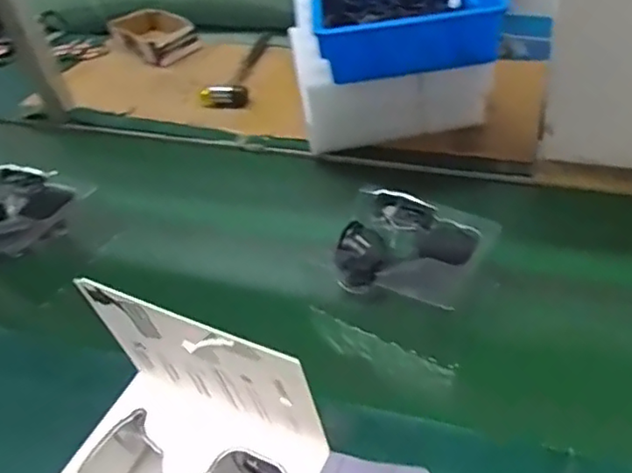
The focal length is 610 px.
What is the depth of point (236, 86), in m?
1.171
